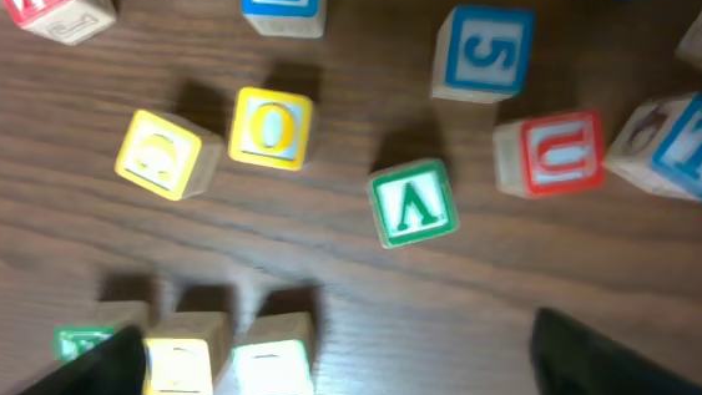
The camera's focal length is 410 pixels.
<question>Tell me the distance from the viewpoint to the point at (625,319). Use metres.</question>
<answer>approx. 0.199 meters</answer>
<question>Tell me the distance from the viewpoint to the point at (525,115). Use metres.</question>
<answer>approx. 0.188 meters</answer>
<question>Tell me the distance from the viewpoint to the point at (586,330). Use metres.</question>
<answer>approx. 0.082 meters</answer>
